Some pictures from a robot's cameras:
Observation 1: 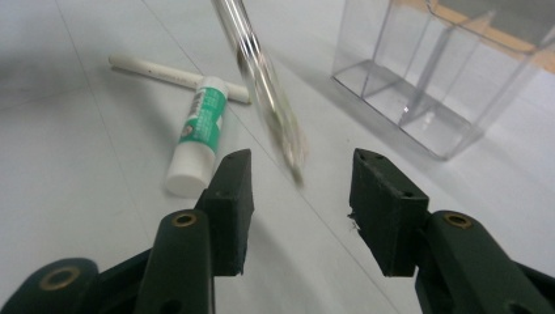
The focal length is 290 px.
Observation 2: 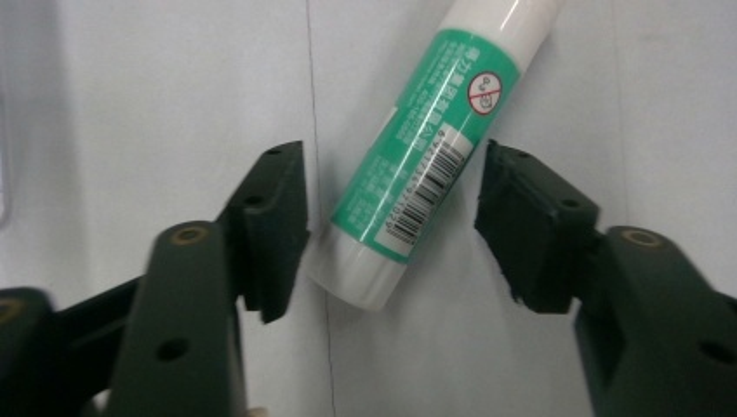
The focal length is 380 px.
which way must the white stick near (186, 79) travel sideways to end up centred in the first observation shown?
right
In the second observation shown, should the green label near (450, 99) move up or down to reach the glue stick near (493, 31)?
up
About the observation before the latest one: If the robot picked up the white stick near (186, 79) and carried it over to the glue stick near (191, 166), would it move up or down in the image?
down
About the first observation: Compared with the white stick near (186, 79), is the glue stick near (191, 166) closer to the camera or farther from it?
closer
